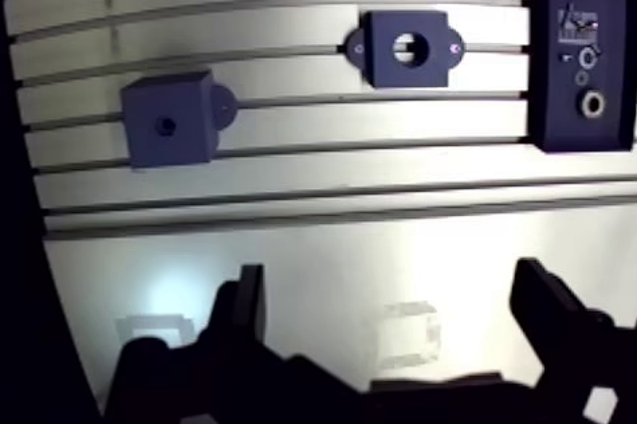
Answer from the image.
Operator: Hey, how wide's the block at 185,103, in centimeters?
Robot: roughly 8.1 cm
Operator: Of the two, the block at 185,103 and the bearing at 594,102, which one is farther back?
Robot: The bearing, I'd say.
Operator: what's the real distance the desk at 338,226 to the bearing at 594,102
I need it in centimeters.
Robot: It comes to 32.2 cm.
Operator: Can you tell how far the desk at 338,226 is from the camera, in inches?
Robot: It's about 21.4 in away.
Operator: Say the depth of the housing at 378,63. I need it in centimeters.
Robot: Depth: 46.5 cm.
